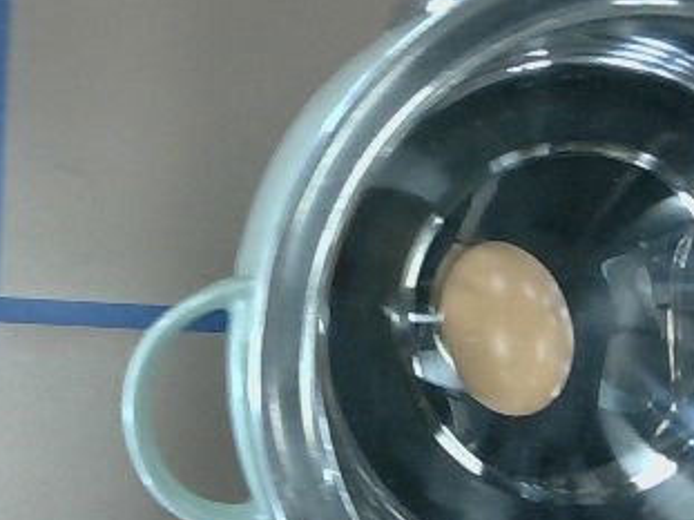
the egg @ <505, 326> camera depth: 338 millimeters
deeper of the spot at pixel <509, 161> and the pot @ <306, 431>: the spot at pixel <509, 161>
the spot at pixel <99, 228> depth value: 392 millimeters
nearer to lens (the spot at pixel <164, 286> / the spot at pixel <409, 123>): the spot at pixel <409, 123>
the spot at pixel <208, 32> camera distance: 389 millimeters
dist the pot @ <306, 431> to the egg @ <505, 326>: 88 millimeters
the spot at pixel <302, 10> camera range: 392 millimeters
